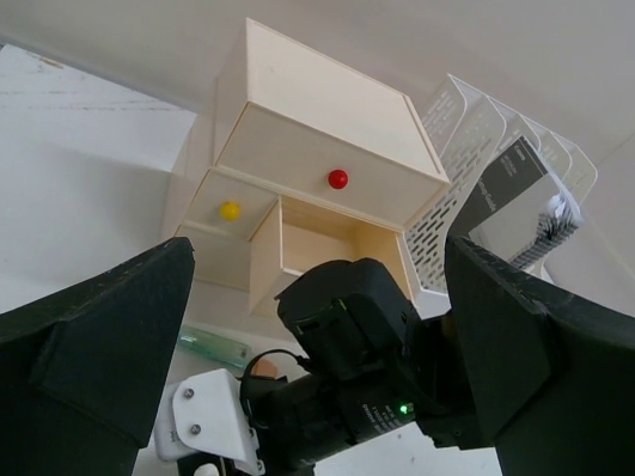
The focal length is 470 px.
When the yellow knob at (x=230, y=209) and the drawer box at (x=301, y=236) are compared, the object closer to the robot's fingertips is the yellow knob.
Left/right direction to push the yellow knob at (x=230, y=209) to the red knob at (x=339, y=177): right.
